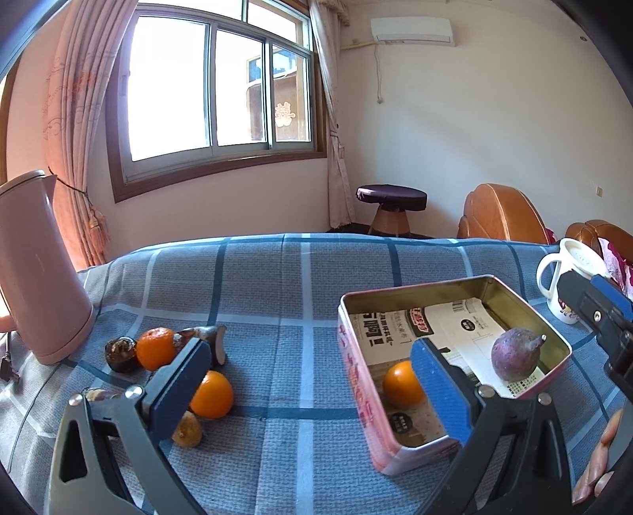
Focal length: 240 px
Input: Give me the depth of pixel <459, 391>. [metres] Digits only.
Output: 0.064
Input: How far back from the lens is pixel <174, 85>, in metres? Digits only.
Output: 0.836
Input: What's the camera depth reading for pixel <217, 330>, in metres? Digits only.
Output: 0.195
